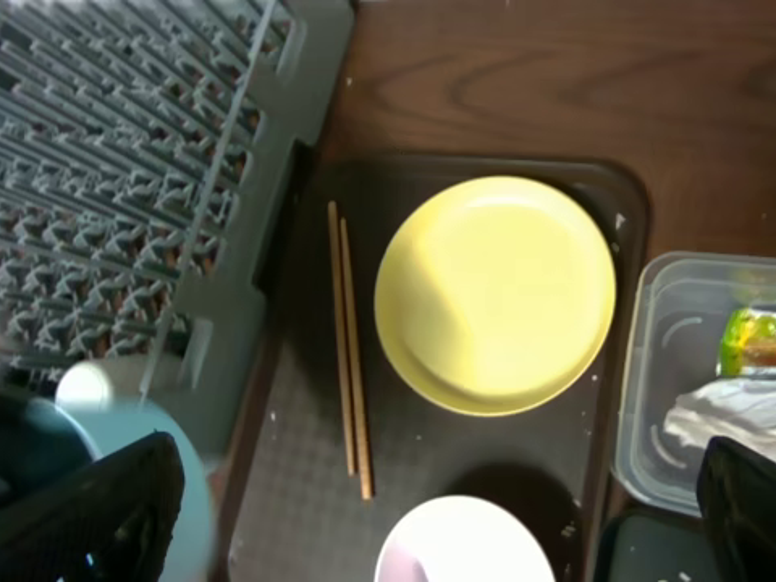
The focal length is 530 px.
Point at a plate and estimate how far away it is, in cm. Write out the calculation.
Position in the image: (493, 298)
Edge pixels: (375, 295), (615, 295)
Size in pixels = 615 - 375 = 240 px
True size ≈ 18.6 cm
Depth = focal length × true size / size in pixels = 530 × 18.6 / 240 = 41.1 cm
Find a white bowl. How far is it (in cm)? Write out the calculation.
Position in the image: (458, 540)
Edge pixels: (387, 539), (534, 539)
Size in pixels = 534 - 387 = 147 px
True size ≈ 9.8 cm
Depth = focal length × true size / size in pixels = 530 × 9.8 / 147 = 35.3 cm
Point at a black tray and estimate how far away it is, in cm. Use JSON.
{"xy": [526, 459], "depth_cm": 37.8}
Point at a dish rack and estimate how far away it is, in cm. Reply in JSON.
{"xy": [138, 104], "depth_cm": 57.9}
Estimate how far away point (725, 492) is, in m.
0.087
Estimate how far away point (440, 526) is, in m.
0.357
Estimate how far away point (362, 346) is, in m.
0.444
